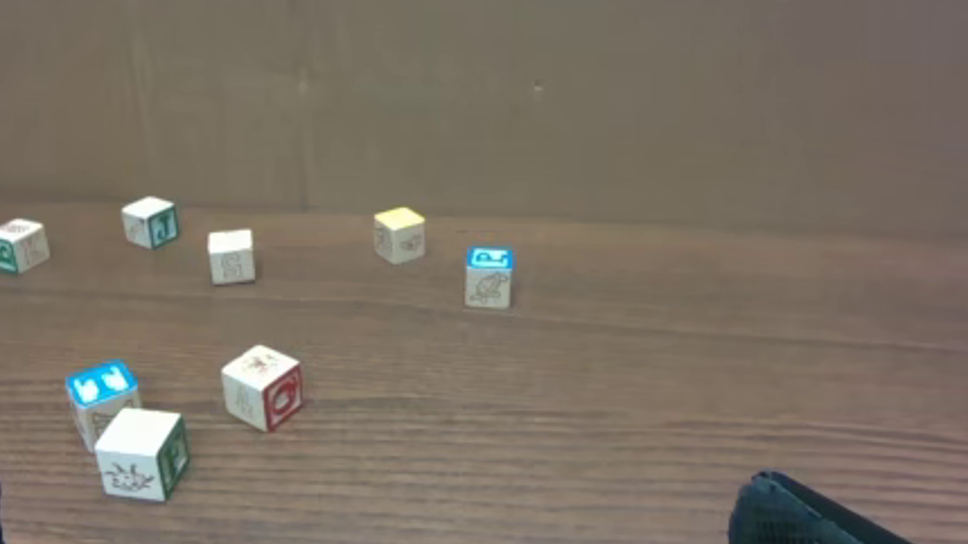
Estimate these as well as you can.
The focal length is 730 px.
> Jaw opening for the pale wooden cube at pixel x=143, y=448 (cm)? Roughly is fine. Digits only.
4
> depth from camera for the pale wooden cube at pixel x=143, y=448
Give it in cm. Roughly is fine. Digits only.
33
